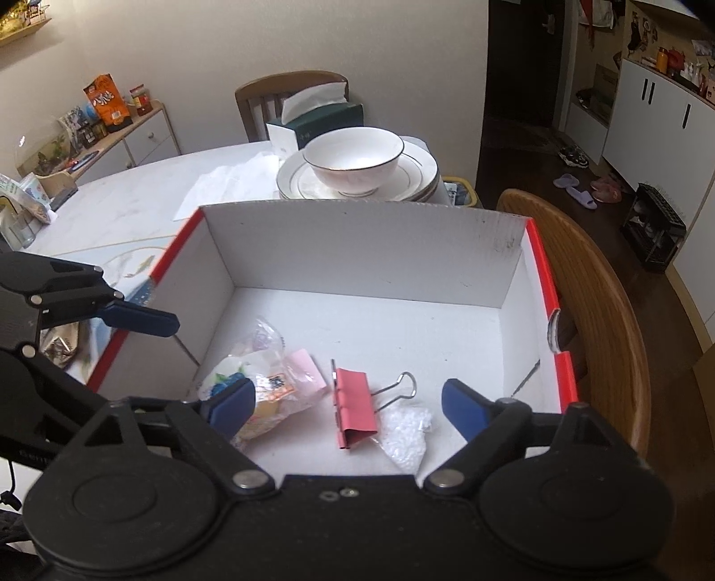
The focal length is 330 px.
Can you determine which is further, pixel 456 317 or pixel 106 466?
pixel 456 317

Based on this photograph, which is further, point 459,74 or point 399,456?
point 459,74

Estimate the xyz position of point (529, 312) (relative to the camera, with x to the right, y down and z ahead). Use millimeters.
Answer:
(122, 4, 203)

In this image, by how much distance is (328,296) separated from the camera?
0.32m

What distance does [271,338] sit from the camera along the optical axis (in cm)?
23.3

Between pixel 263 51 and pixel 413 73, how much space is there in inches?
21.24

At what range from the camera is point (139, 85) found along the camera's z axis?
3.118ft

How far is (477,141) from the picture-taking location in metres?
1.13

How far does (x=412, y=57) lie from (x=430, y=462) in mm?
1193

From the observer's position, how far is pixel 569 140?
6.687ft

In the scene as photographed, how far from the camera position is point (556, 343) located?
159 millimetres

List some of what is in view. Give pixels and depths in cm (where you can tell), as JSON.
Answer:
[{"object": "white bowl", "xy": [353, 161]}, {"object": "pink binder clip", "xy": [355, 409], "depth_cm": 21.5}, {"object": "crumpled wrapper", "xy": [60, 344]}, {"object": "tissue box", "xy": [322, 121], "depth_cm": 46.1}, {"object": "white cardboard box", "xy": [358, 242], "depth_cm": 26.6}]

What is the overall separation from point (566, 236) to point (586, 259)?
4.2cm

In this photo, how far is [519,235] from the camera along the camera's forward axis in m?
0.22

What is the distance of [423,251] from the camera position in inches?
10.23

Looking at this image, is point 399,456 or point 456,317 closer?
point 399,456

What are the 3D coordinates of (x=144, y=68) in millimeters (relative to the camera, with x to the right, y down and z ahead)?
(-838, -966, 897)

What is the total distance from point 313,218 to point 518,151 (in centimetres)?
235.0
